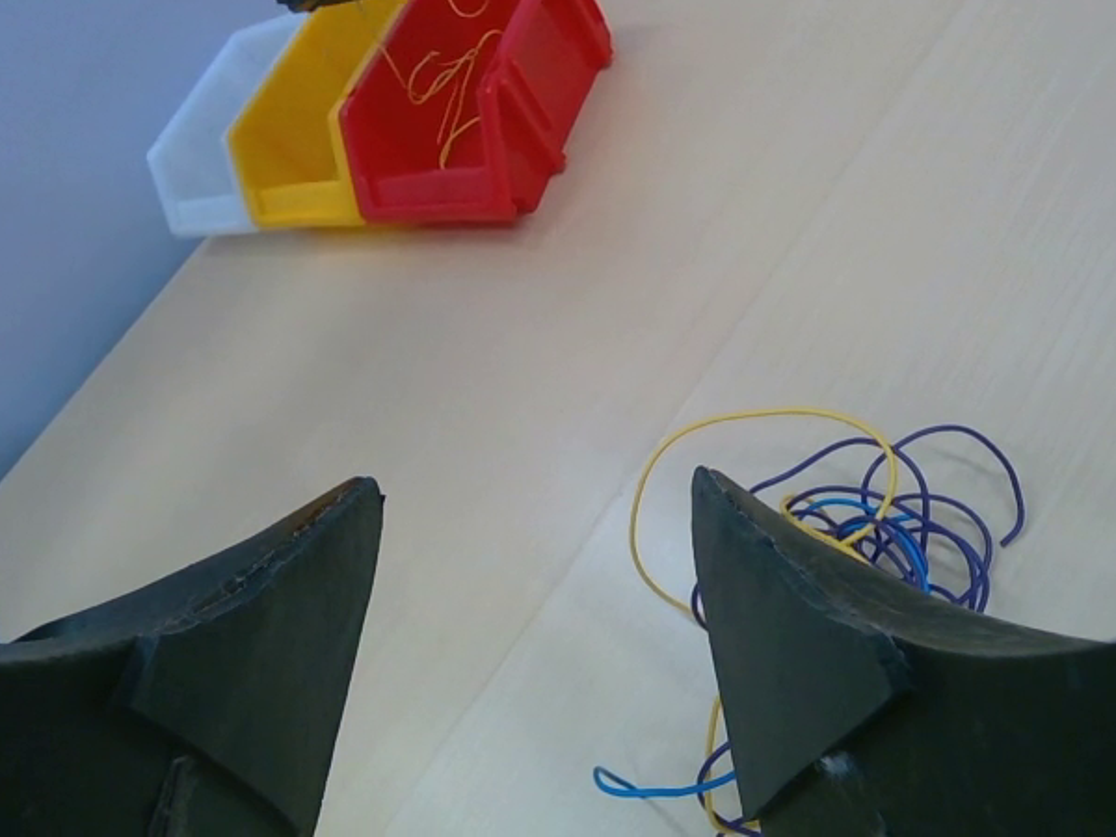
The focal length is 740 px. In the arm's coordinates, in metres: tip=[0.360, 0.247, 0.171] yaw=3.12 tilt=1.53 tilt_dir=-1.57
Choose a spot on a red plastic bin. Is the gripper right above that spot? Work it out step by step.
Red plastic bin: at (532, 73)
Where the gripper would land: (739, 677)
Offset right in the image ≈ -0.048 m
Offset up in the image ≈ 0.320 m
Image right, in the arm's axes = (cos(yaw), sin(yaw)) = (cos(3.12), sin(3.12)) = (-1.000, 0.022)
Image up, in the arm's axes = (-sin(yaw), cos(yaw)) = (-0.022, -1.000)
Move = offset right * image right + offset up * image up = -0.048 * (-1.000, 0.022) + 0.320 * (-0.022, -1.000) = (0.041, -0.321) m
New position = tip + move = (0.360, 0.247) + (0.041, -0.321) = (0.401, -0.074) m
Length of the move = sqrt(0.041^2 + (-0.321)^2) = 0.324 m
Lined up (within 0.02 m)? 0.324 >= 0.02, so no
